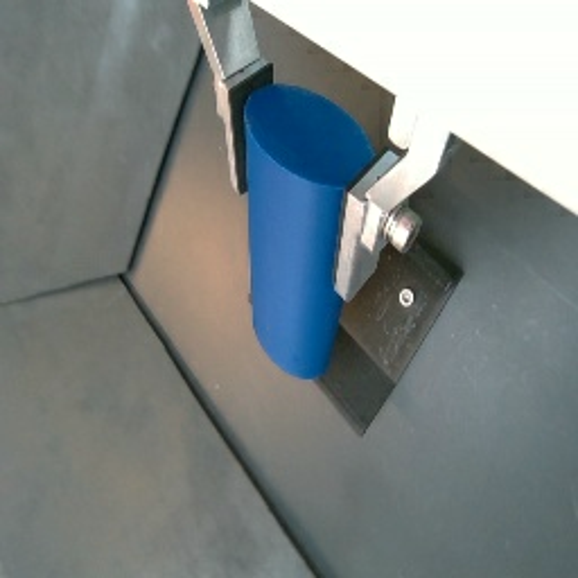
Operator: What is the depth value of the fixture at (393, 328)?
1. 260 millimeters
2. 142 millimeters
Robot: 1
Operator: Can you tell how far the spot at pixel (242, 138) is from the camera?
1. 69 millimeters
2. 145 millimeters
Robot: 2
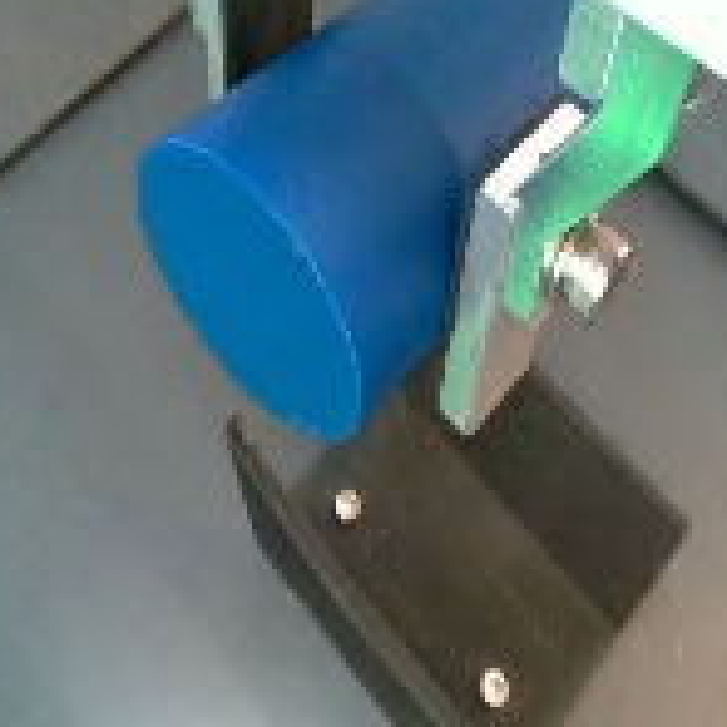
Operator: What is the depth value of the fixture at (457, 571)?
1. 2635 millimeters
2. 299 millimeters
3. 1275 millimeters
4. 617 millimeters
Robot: 2
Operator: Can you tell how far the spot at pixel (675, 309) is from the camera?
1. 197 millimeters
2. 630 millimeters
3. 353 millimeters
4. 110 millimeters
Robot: 3
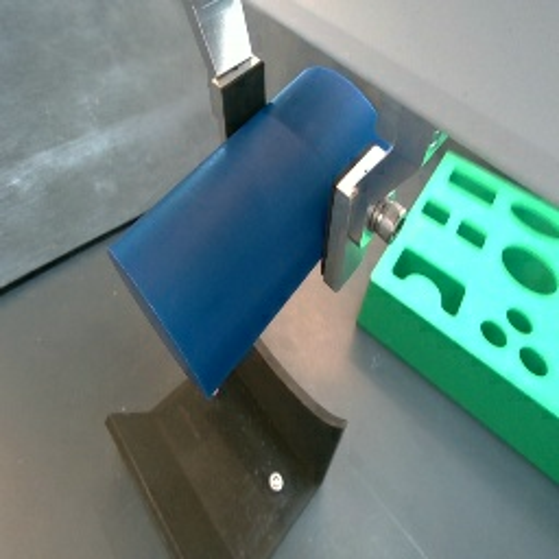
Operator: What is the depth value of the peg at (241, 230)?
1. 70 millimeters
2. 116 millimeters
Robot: 2
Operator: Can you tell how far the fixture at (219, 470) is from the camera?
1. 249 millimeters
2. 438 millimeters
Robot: 1
